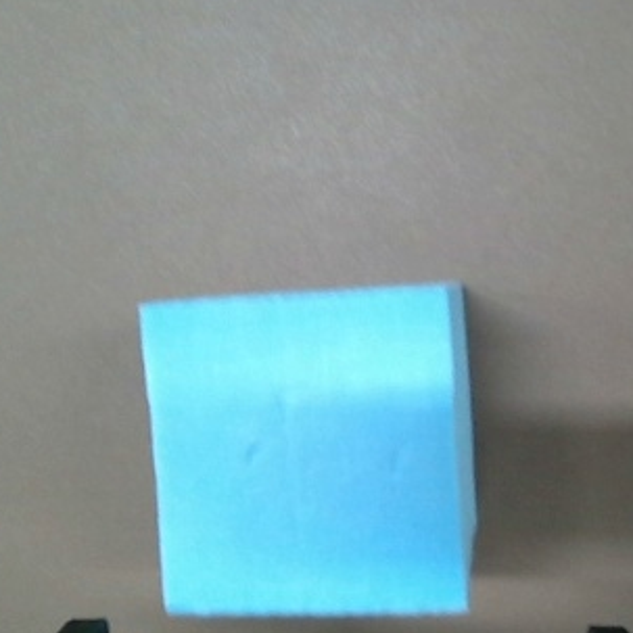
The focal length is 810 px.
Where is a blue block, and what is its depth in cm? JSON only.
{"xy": [312, 412], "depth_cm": 14.8}
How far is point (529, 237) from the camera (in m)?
0.204
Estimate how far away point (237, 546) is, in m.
0.152
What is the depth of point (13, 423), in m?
0.223
